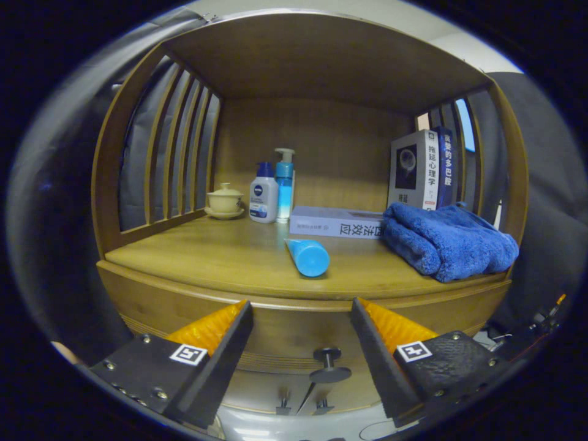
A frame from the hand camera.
(1) Does the surface at (157, 330) fall at a range of less than 7 centimetres from the camera? Yes or no?
Solution: No
(2) Tell me if the surface at (166, 102) is beyond 10 centimetres from the camera. Yes or no?
Solution: Yes
(3) Distance of the surface at (166, 102) relative to the surface at (376, 212)?
Solution: 53.7 centimetres
(4) distance camera the surface at (336, 218)
Solution: 33.4 centimetres
(5) So how far away from us is the surface at (398, 308) in this picture?
Solution: 13.9 centimetres
(6) What's the z-distance of the surface at (376, 212) from the camera?
Solution: 47.9 centimetres
(7) Distance of the surface at (336, 218) relative to the surface at (157, 330)?
Solution: 32.5 centimetres
(8) What is the distance between the surface at (398, 308) and the surface at (274, 116), measured point to point?
Solution: 53.4 centimetres
